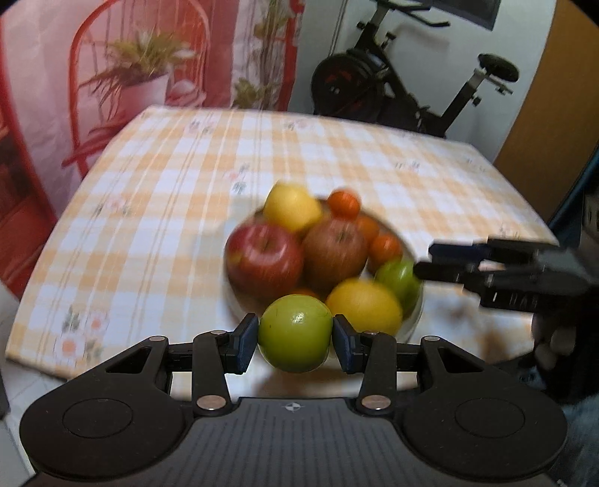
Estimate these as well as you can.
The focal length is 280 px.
What's the distance to the spot at (377, 246) from the camera position? No need to be exact. Roughly 26 centimeters.
For this image, determine the depth of the spot at (482, 107). No need to be exact. Roughly 109 centimeters.
Is the spot at (95, 300) nearer the camera than the spot at (505, 275), or is it the reverse? The spot at (505, 275).
